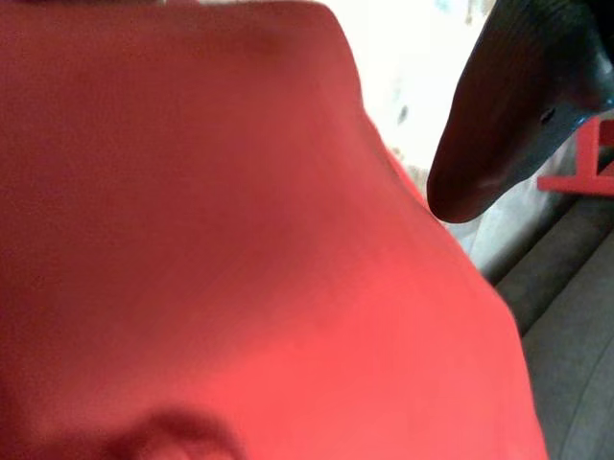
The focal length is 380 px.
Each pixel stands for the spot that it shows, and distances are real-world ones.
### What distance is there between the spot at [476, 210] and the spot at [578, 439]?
28.8 inches

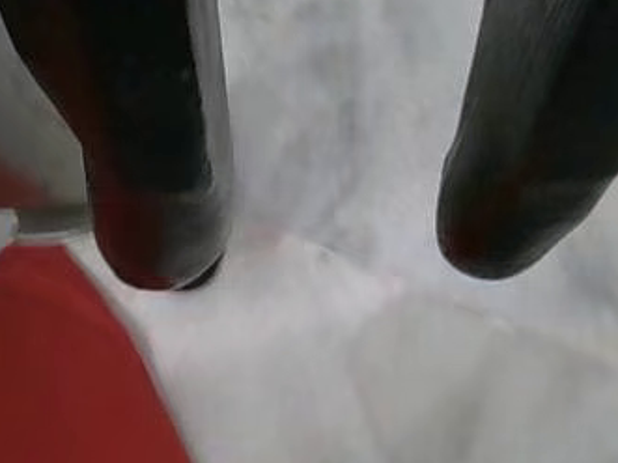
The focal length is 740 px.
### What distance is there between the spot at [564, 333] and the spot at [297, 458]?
9.8 inches

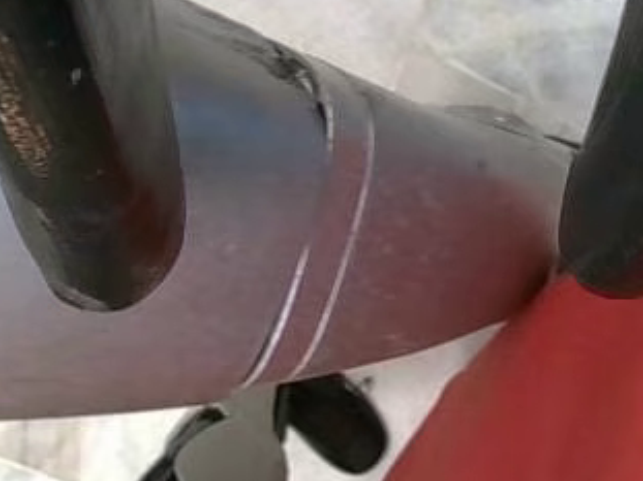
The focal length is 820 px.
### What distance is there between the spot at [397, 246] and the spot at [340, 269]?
0.7 inches

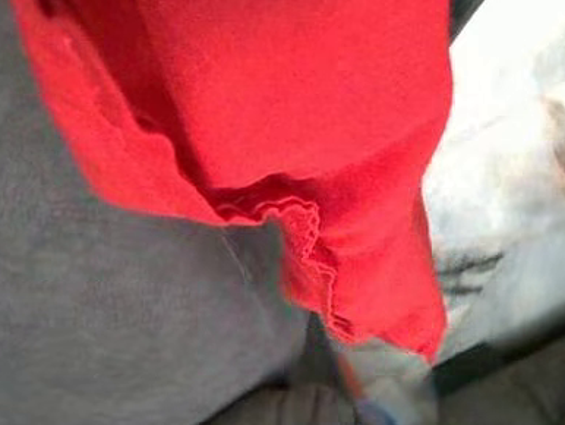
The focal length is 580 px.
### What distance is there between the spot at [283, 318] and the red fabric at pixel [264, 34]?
17.6 inches

